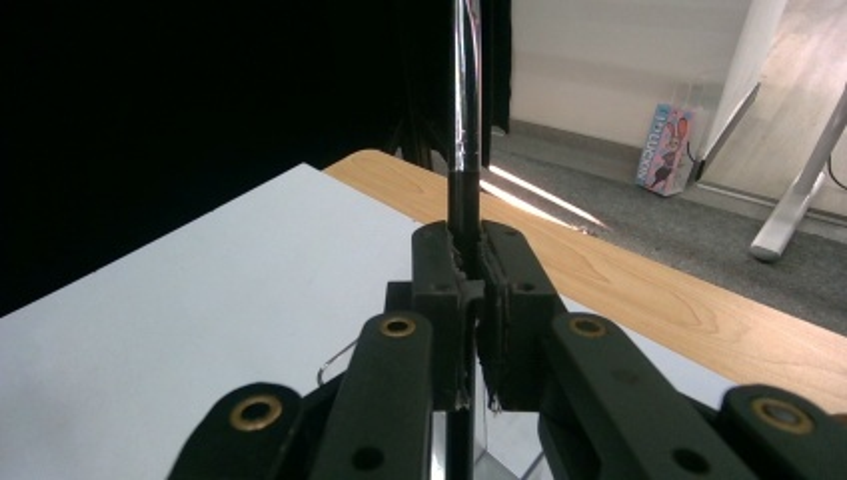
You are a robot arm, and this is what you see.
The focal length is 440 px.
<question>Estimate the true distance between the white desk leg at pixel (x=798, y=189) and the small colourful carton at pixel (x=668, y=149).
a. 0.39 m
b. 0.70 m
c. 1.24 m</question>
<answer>a</answer>
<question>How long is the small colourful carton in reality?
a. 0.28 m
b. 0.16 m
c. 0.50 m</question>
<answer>a</answer>
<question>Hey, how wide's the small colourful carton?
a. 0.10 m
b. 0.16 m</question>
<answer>b</answer>
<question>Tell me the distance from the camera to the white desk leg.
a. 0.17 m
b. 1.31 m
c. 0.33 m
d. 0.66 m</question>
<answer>b</answer>
